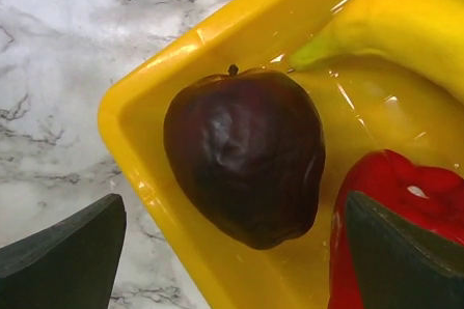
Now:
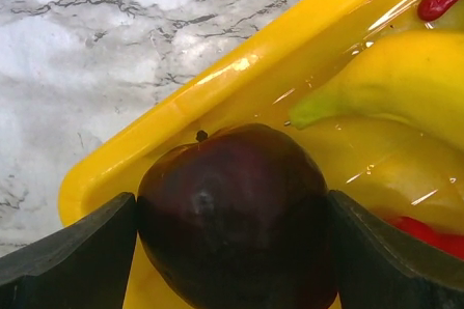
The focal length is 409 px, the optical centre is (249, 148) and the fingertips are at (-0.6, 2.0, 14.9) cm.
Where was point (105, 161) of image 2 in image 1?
[138, 82]
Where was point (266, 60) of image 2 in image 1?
[271, 0]
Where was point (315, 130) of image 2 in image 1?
[313, 76]
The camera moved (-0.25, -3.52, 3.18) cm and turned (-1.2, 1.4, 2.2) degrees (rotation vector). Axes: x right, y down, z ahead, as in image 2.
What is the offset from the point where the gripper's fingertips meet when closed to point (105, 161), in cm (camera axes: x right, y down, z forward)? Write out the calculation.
Match in image 1: (138, 82)
Lens distortion: small
Without the rotation = (138, 82) rotated by (1.2, -1.4, -2.2) degrees = (124, 77)
Shift in y = 77 − 161 = -84 px
Pixels from centre = 77 − 148 = -71 px
Depth = (focal length × move down − pixels from centre × move ahead) ÷ shift = (409 × (-3.52) − (-71) × 3.18) ÷ (-84) = (-1439.68 − (-225.78)) ÷ (-84) = -1213.9 ÷ (-84) = 14.5 cm
Right of the camera = (x − centre x) × depth ÷ focal length = (105 − 249) × 14.5 ÷ 409 = -5.1 cm
Down from the camera = (y − centre y) × depth ÷ focal length = (161 − 148) × 14.5 ÷ 409 = 0.5 cm
From the fingertips = (right, down, depth) − fingertips = (-5.1, 0.5, 14.5) − (-0.6, 2.0, 14.9) = (-4.5, -1.5, -0.4) cm
Would the fingertips close on that exact spot? maybe
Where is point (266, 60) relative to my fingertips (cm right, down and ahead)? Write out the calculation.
Match in image 1: (271, 0)
Lens distortion: small
Without the rotation = (271, 0) rotated by (1.2, -1.4, -2.2) degrees = (255, -10)
Shift in y = -10 − 60 = -70 px
Pixels from centre = -10 − 148 = -158 px
Depth = (focal length × move down − pixels from centre × move ahead) ÷ shift = (409 × (-3.52) − (-158) × 3.18) ÷ (-70) = (-1439.68 − (-502.44)) ÷ (-70) = -937.24 ÷ (-70) = 13.4 cm
Right of the camera = (x − centre x) × depth ÷ focal length = (266 − 249) × 13.4 ÷ 409 = 0.6 cm
Down from the camera = (y − centre y) × depth ÷ focal length = (60 − 148) × 13.4 ÷ 409 = -2.9 cm
From the fingertips = (right, down, depth) − fingertips = (0.6, -2.9, 13.4) − (-0.6, 2.0, 14.9) = (1.2, -4.9, -1.5) cm
Would the fingertips close on that exact spot? no
